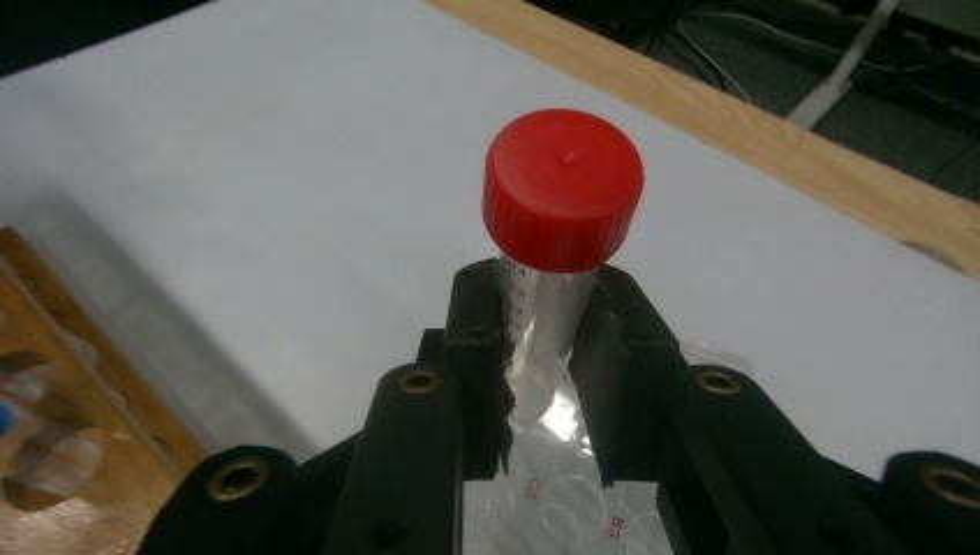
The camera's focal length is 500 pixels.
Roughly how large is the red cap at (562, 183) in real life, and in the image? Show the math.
Actual size ≈ 1.8 cm
Opposite edges: (562, 109), (562, 271)
Apparent size = 271 - 109 = 162 px
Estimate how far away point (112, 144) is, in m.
0.318
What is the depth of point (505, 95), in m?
0.362
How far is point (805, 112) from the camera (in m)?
1.364
